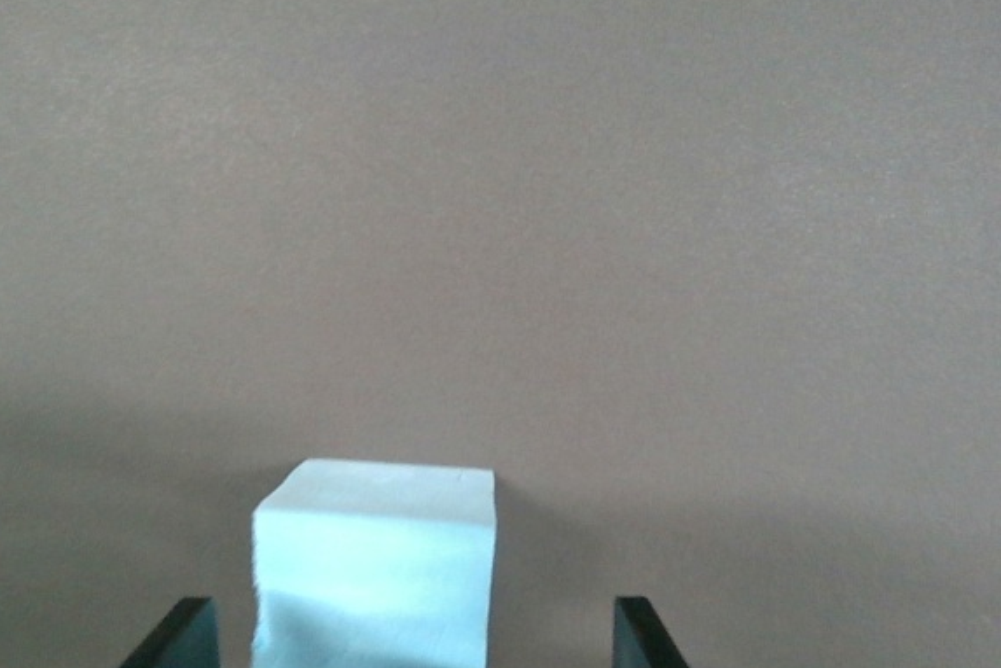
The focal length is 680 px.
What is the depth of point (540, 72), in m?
0.210
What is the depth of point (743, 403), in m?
0.220
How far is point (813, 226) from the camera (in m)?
0.215
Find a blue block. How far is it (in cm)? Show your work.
Location: (374, 553)
Edges: (257, 595), (488, 609)
Span in pixels = √((488 - 257)² + (609 - 595)²) = 231 px
Actual span ≈ 5.8 cm
Distance = focal length · actual span / span in pixels = 680 · 5.8 / 231 = 17.1 cm
